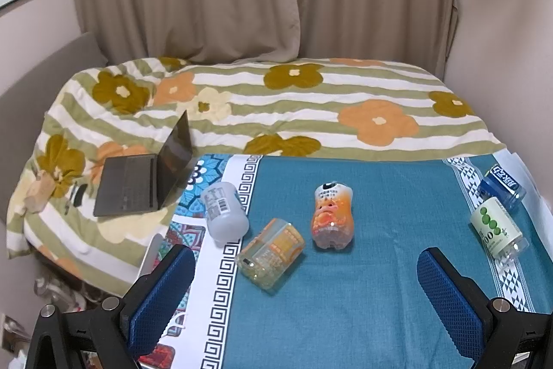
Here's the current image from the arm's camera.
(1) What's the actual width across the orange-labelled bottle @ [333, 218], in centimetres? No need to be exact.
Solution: 5 centimetres
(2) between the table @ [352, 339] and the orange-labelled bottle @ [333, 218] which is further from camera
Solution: the orange-labelled bottle
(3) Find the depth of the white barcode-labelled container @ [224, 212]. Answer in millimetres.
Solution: 347 millimetres
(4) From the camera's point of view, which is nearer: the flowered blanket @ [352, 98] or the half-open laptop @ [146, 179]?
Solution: the half-open laptop
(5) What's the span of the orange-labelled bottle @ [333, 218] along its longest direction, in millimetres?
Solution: 96 millimetres
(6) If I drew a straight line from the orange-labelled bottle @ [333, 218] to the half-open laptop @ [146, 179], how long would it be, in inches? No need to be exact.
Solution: 26 inches
